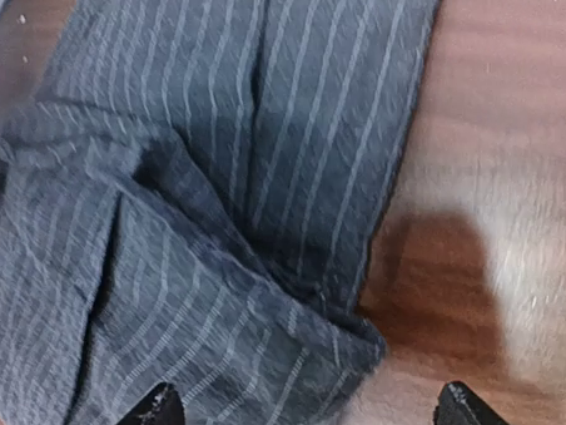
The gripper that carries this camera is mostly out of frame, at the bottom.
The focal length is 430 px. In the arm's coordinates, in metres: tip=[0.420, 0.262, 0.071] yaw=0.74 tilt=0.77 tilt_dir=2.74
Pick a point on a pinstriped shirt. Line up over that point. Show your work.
Pinstriped shirt: pixel (200, 159)
Going straight down, the gripper lands at: (347, 386)
Offset right in the picture ≈ -0.056 m
Offset up in the picture ≈ 0.081 m
Picture right, in the arm's axes = (cos(yaw), sin(yaw)) = (cos(0.74), sin(0.74)) = (0.738, 0.674)
Picture up, in the arm's axes = (-sin(yaw), cos(yaw)) = (-0.674, 0.738)
Move = offset right × picture right + offset up × picture up = -0.056 × (0.738, 0.674) + 0.081 × (-0.674, 0.738) = (-0.096, 0.022) m
Goal = tip + move = (0.420, 0.262) + (-0.096, 0.022) = (0.324, 0.284) m
Length of the move = √((-0.096)² + 0.022²) = 0.098 m
Lined up before the move (within 0.02 m)? 0.098 ≥ 0.02, so no
